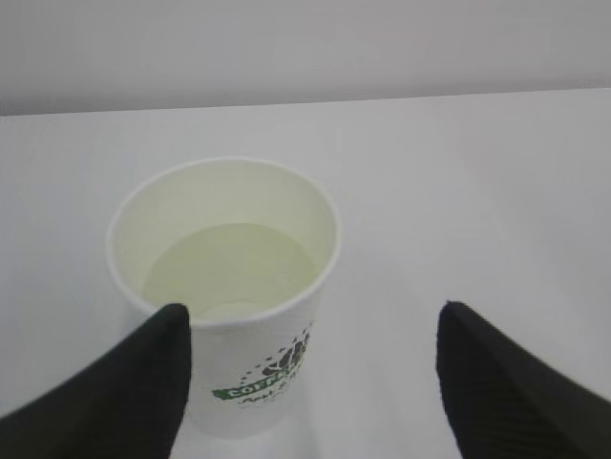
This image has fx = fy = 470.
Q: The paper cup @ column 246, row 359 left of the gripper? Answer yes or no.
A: yes
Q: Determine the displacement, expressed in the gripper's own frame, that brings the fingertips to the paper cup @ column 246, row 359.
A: left by 2.3 centimetres, down by 3.6 centimetres, forward by 3.7 centimetres
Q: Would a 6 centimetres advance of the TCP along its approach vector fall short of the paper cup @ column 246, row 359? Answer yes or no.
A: no
